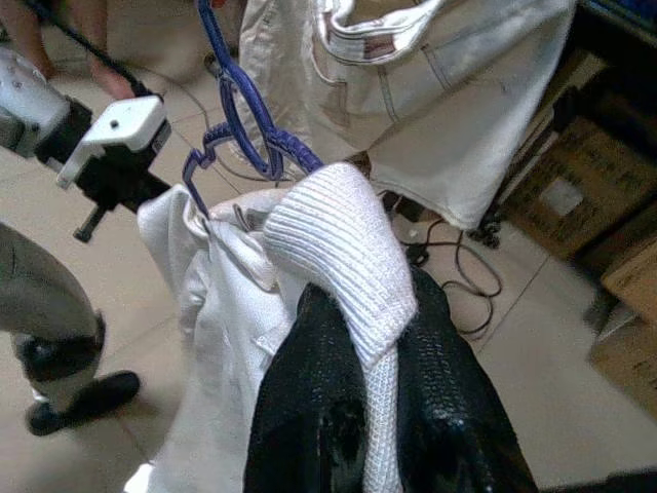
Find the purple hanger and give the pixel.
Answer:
[241,123]

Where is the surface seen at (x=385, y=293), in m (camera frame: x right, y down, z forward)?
(0.009, 0.008, 0.065)

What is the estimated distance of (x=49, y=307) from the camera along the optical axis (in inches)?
18.36

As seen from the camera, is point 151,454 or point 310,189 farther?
point 151,454

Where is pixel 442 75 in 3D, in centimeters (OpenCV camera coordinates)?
(14.9, -21.8, 53.4)

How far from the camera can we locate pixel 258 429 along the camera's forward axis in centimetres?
6.0

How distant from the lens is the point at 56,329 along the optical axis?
1.620ft

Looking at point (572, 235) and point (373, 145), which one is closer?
point (373, 145)

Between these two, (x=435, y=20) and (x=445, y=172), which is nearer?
(x=435, y=20)

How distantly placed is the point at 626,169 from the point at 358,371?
1286 mm

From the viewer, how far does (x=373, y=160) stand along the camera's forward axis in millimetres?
739

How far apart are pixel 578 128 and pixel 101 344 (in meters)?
1.218

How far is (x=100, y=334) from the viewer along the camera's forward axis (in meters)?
0.607

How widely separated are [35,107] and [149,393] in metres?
0.720

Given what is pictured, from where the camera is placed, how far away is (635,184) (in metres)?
1.066

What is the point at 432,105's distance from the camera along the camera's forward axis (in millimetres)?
601

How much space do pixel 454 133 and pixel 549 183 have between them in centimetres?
76.0

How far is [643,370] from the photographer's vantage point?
100.4 centimetres
